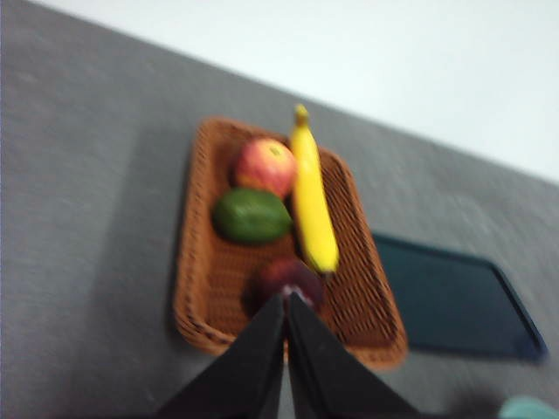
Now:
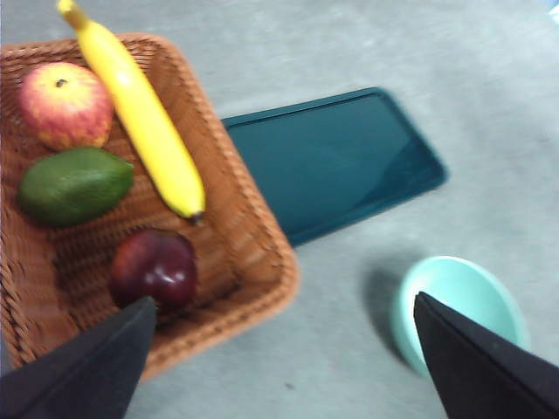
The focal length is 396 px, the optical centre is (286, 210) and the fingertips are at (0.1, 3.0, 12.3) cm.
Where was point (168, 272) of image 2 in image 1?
[302, 294]
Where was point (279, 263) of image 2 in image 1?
[391, 331]
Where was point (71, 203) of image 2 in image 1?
[248, 221]
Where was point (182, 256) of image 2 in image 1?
[316, 288]
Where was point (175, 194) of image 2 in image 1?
[317, 249]
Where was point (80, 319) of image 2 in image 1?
[211, 310]
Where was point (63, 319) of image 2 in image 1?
[204, 304]
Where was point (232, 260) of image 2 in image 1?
[339, 323]
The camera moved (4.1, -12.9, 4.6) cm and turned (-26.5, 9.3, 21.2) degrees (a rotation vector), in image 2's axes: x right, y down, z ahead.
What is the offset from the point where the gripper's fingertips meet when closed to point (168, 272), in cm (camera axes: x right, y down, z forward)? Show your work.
Same point in image 1: (302, 294)
Lens distortion: small
With the camera's turn undone = (302, 294) rotated by (26.5, -9.3, -21.2) degrees = (233, 112)
Disparity in y = 112 - 272 = -160 px
Pixels from centre = 112 - 210 = -98 px
Depth = (focal length * move down - pixels from centre * move ahead) / disparity = (396 * (-12.9) - (-98) * 4.6) / (-160) = (-5108.4 - (-450.8)) / (-160) = -4657.6 / (-160) = 29.1 cm
Right of the camera = (x - centre x) * depth / focal length = (168 - 286) * 29.1 / 396 = -8.7 cm
Down from the camera = (y - centre y) * depth / focal length = (272 - 210) * 29.1 / 396 = 4.6 cm
From the fingertips = (right, down, depth) - fingertips = (-8.7, 4.6, 29.1) - (0.1, 3.0, 12.3) = (-8.8, 1.6, 16.8) cm
Would closing now pinch that exact spot? no
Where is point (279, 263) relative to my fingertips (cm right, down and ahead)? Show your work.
Same point in image 1: (391, 331)
Lens distortion: small
With the camera's turn undone = (391, 331) rotated by (26.5, -9.3, -21.2) degrees = (325, 114)
Disparity in y = 114 - 263 = -149 px
Pixels from centre = 114 - 210 = -96 px
Depth = (focal length * move down - pixels from centre * move ahead) / disparity = (396 * (-12.9) - (-96) * 4.6) / (-149) = (-5108.4 - (-441.6)) / (-149) = -4666.8 / (-149) = 31.3 cm
Right of the camera = (x - centre x) * depth / focal length = (279 - 286) * 31.3 / 396 = -0.6 cm
Down from the camera = (y - centre y) * depth / focal length = (263 - 210) * 31.3 / 396 = 4.2 cm
From the fingertips = (right, down, depth) - fingertips = (-0.6, 4.2, 31.3) - (0.1, 3.0, 12.3) = (-0.7, 1.2, 19.0) cm
Would closing now pinch that exact spot? no
